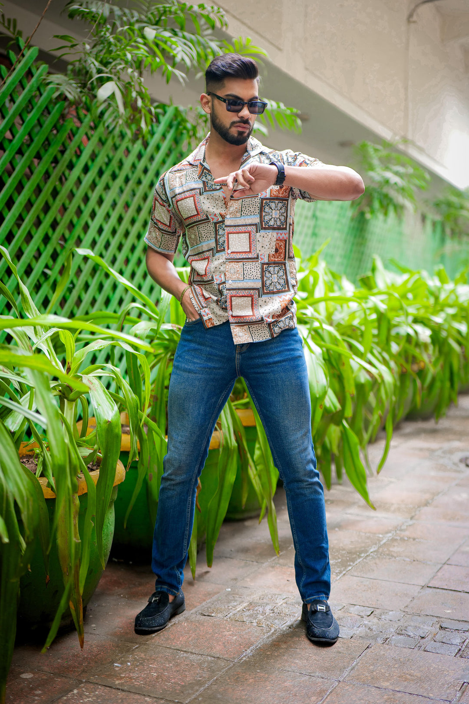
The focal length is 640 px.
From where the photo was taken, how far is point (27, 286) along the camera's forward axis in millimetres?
2637

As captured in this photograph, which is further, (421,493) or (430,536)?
(421,493)

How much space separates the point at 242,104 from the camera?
178 centimetres

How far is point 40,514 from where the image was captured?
5.40 feet

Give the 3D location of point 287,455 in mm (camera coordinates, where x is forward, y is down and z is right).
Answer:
(1859, 303, 154)

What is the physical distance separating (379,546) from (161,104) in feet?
8.02

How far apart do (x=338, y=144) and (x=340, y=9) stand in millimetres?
1546

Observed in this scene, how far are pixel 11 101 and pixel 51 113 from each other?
0.18m

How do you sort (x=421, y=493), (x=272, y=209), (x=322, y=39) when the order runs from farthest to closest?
(x=322, y=39)
(x=421, y=493)
(x=272, y=209)

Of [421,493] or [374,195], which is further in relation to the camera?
[374,195]

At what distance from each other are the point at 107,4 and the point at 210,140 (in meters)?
1.15

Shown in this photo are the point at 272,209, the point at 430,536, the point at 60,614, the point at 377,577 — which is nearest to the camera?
the point at 60,614

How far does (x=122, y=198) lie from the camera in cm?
313

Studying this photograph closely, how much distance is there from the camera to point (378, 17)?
21.0ft

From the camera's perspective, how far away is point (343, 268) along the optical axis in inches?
246

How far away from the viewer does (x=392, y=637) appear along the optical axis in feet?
6.17

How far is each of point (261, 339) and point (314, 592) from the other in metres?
0.78

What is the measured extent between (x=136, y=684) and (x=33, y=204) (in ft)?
6.13

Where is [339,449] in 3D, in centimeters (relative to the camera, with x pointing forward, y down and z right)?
(341, 52, 56)

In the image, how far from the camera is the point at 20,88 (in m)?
2.59

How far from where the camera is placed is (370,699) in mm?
1560

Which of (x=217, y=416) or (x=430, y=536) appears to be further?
(x=430, y=536)

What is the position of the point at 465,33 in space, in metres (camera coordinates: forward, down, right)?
(7.68, -3.84, 2.78)
